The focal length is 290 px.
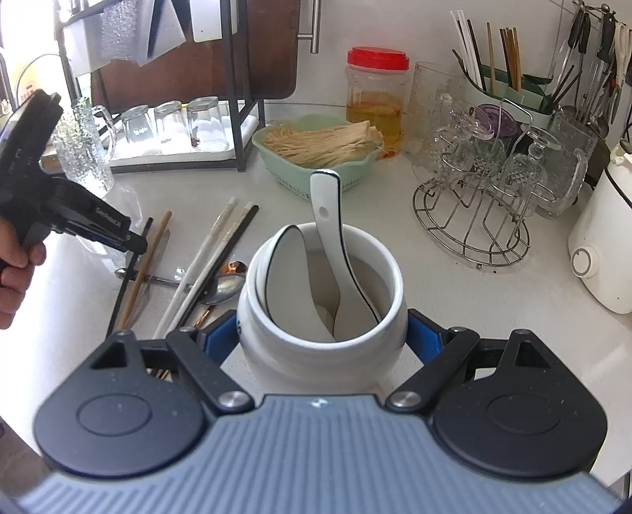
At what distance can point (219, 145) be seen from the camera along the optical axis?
0.426m

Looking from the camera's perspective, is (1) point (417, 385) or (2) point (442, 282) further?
(2) point (442, 282)

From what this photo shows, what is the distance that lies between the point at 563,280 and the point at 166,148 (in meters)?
0.631

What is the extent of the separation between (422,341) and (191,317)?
0.209m

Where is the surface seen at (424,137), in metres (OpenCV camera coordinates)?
(0.169, -0.178, 0.428)

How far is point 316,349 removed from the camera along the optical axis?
95 mm

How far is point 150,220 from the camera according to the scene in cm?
32.7

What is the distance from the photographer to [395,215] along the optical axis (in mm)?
354

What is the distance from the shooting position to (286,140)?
35.1 centimetres

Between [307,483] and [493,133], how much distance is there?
1.174ft

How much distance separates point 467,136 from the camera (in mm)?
289

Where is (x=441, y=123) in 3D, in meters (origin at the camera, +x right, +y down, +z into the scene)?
(0.178, -0.180, 0.374)

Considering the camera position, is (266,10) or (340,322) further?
(266,10)

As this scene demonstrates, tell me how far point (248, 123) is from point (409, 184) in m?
0.268

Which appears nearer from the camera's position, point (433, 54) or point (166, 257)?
point (166, 257)

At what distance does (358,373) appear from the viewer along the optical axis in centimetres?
10.2

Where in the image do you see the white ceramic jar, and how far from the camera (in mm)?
(316, 348), 95 mm

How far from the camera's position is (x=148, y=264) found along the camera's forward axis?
27.6 cm
